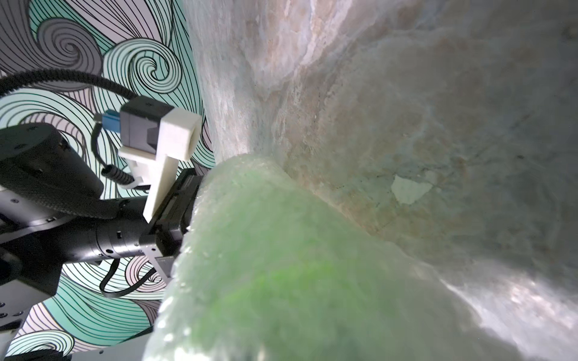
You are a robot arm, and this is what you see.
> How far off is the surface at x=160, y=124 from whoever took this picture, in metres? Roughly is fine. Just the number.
0.14
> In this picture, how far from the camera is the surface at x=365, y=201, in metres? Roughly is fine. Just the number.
0.12
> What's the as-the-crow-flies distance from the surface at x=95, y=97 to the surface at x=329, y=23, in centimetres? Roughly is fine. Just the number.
62
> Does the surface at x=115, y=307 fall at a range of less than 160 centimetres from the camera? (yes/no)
yes
